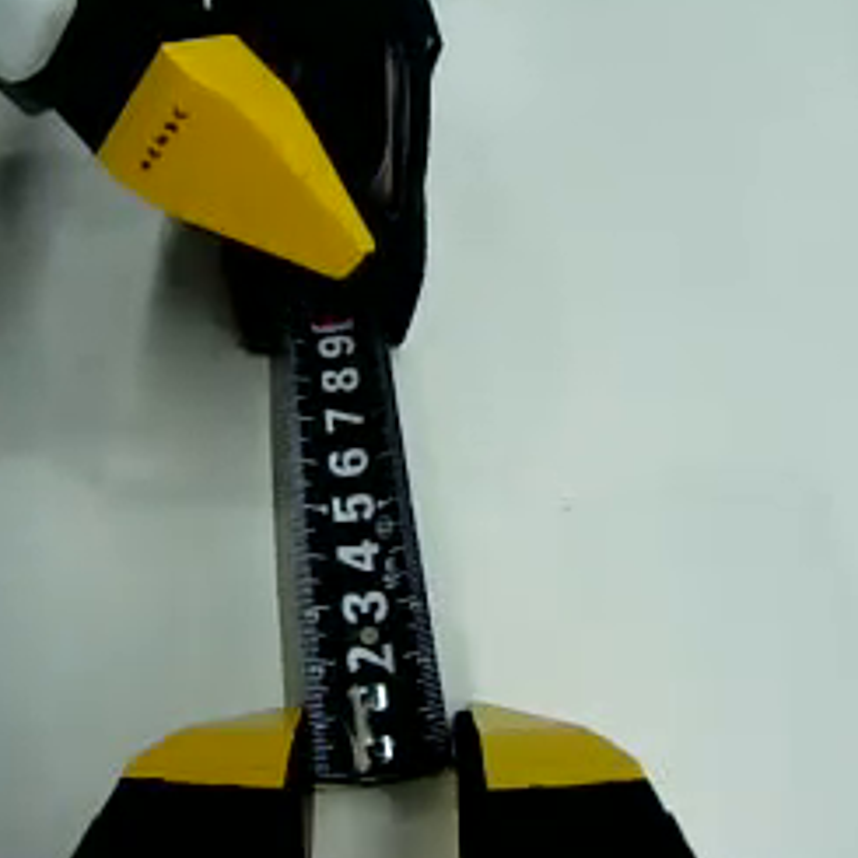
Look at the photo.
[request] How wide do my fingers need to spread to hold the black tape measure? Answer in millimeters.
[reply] About 24 mm.
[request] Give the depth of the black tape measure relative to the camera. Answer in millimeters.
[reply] About 122 mm.
